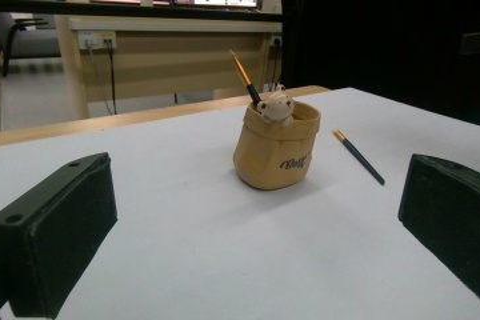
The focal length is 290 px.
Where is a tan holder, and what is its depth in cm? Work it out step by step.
Position in the image: (275, 155)
Edges: (240, 136), (310, 153)
Apparent size = √((310 − 240)² + (153 − 136)²) = 72 px
Physical size ≈ 7.4 cm
Depth = focal length × physical size ÷ apparent size = 290 × 7.4 ÷ 72 = 29.8 cm
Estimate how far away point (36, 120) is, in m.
2.086
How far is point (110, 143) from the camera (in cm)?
37.1
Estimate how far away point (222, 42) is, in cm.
175.0
